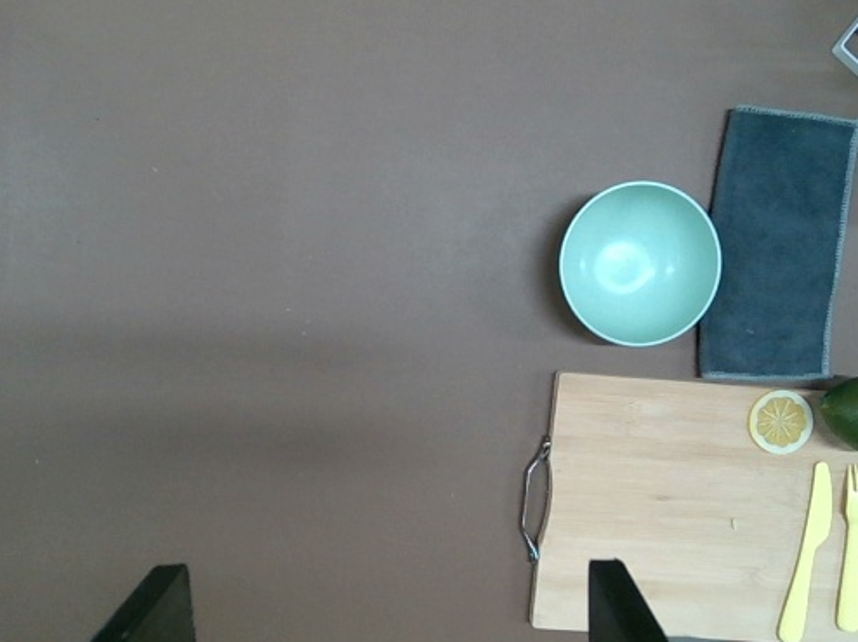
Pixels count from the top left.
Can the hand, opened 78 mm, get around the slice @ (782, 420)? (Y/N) Y
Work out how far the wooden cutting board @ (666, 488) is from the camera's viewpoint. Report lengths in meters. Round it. 0.60 m
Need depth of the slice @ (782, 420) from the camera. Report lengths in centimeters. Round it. 60 cm
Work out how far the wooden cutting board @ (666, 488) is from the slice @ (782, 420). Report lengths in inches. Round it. 5 in
